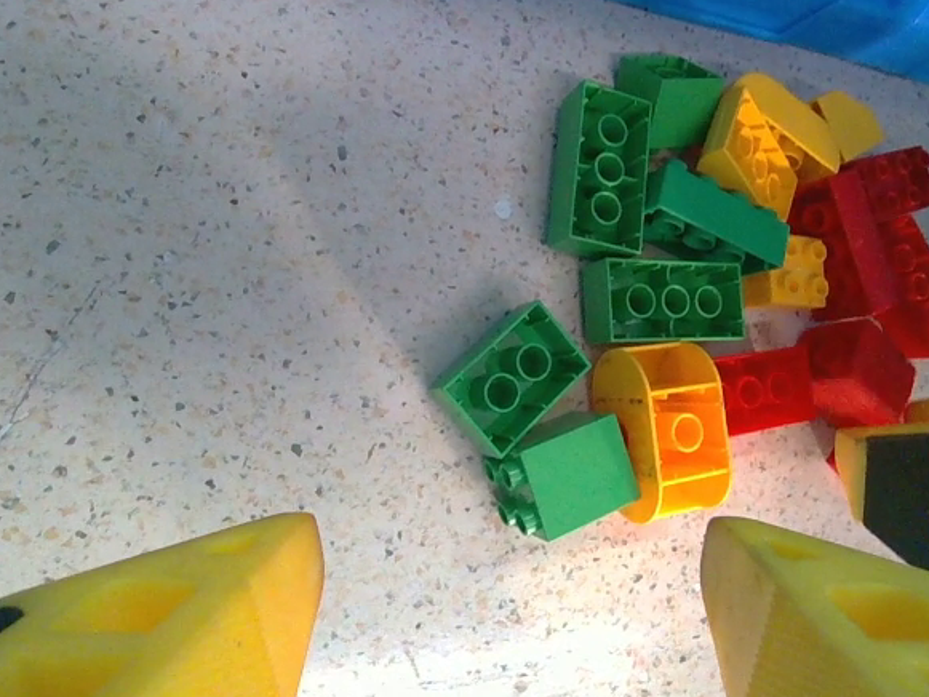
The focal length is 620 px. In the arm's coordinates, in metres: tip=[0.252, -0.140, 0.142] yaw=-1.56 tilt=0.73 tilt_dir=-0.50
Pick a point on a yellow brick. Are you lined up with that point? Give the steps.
Yellow brick: pixel (745, 160)
Going straight down, the gripper lands at: (359, 471)
Error right in the picture: about 0.147 m
Error up in the picture: about 0.122 m
Picture right, in the arm's axes = (cos(yaw), sin(yaw)) = (cos(-1.56), sin(-1.56)) = (0.011, -1.000)
Picture up, in the arm's axes = (-sin(yaw), cos(yaw)) = (1.000, 0.011)
Move = error right * picture right + error up * picture up = 0.147 * (0.011, -1.000) + 0.122 * (1.000, 0.011) = (0.124, -0.146) m
New position = tip + move = (0.252, -0.140) + (0.124, -0.146) = (0.376, -0.286) m
Length of the move = sqrt(0.124^2 + (-0.146)^2) = 0.192 m
Lined up (within 0.02 m)? 0.192 >= 0.02, so no
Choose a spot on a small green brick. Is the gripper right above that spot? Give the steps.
Small green brick: pixel (568, 477)
Going straight down, the gripper lands at: (359, 471)
Error right in the picture: about 0.063 m
Error up in the picture: about -0.001 m
Picture right, in the arm's axes = (cos(yaw), sin(yaw)) = (cos(-1.56), sin(-1.56)) = (0.011, -1.000)
Picture up, in the arm's axes = (-sin(yaw), cos(yaw)) = (1.000, 0.011)
Move = error right * picture right + error up * picture up = 0.063 * (0.011, -1.000) + (-0.001) * (1.000, 0.011) = (0.000, -0.063) m
New position = tip + move = (0.252, -0.140) + (0.000, -0.063) = (0.252, -0.203) m
Length of the move = sqrt(0.000^2 + (-0.063)^2) = 0.063 m
Lined up (within 0.02 m)? 0.063 >= 0.02, so no
